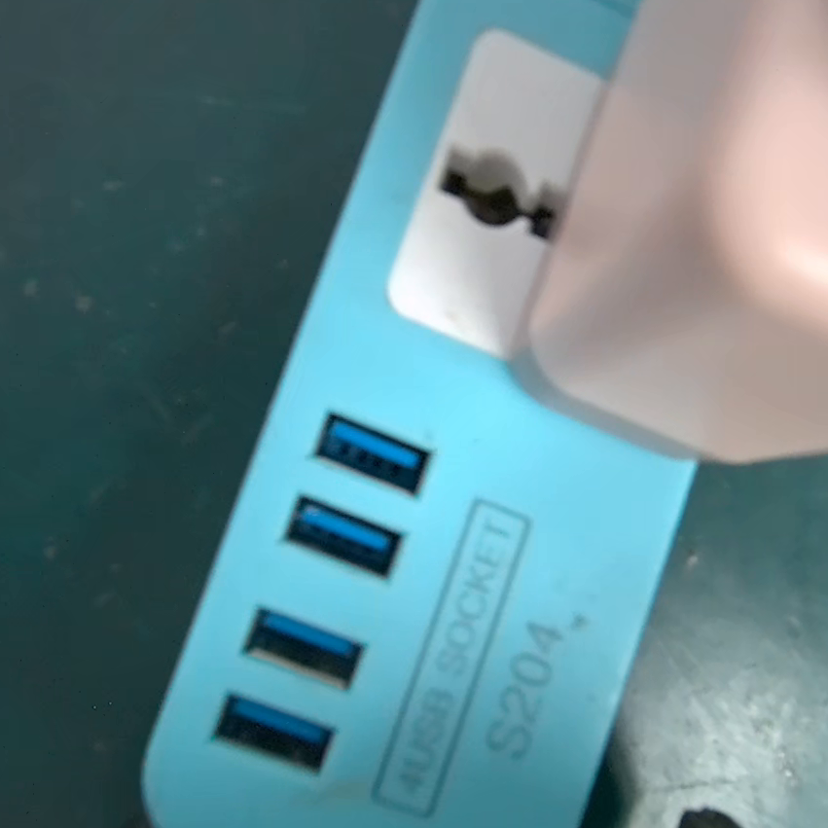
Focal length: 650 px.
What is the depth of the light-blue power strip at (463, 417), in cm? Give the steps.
Physical span ≈ 4.9 cm
Edge pixels: (289, 358), (686, 493)
Span in pixels = √((686 − 289)² + (493 − 358)²) = 419 px
Depth = focal length × physical span / span in pixels = 650 × 4.9 / 419 = 7.6 cm
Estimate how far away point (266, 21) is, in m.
0.10
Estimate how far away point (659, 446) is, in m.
0.07
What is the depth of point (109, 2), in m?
0.10
